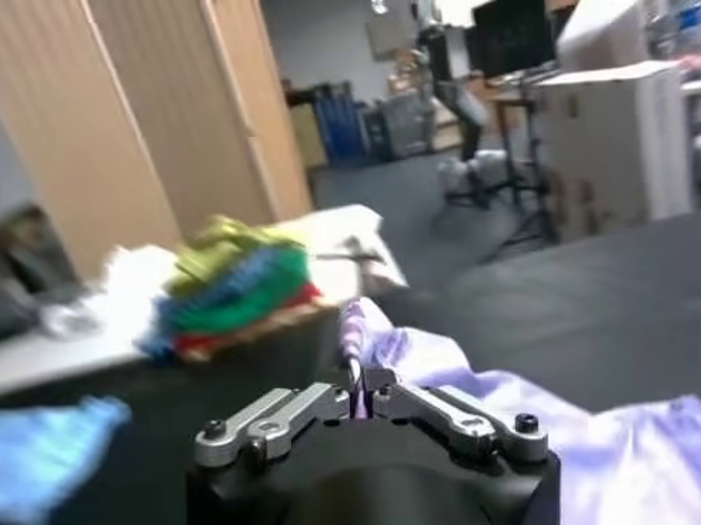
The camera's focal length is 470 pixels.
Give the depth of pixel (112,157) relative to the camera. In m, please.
~1.98 m
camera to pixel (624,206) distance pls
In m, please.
~1.44 m
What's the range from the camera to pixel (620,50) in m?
~2.26 m
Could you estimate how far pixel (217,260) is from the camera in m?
~0.71 m
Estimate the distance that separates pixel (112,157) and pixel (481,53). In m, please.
~1.70 m
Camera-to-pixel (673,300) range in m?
~0.46 m
